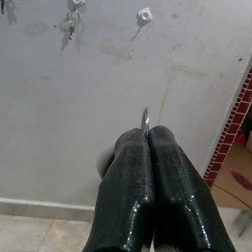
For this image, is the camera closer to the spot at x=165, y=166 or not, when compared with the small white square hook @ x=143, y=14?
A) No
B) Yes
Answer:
B
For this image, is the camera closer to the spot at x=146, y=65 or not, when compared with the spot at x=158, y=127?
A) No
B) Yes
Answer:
A
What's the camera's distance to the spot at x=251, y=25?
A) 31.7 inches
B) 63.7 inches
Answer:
A
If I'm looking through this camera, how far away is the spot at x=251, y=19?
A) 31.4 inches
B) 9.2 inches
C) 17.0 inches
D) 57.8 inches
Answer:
A
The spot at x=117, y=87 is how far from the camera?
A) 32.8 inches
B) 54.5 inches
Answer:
A
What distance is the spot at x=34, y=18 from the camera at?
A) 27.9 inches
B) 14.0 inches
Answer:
A
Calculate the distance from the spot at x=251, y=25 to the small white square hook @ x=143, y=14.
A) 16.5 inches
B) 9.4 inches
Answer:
A
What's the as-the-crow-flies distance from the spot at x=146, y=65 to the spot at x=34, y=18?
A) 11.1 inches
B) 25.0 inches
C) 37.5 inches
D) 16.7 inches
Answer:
D
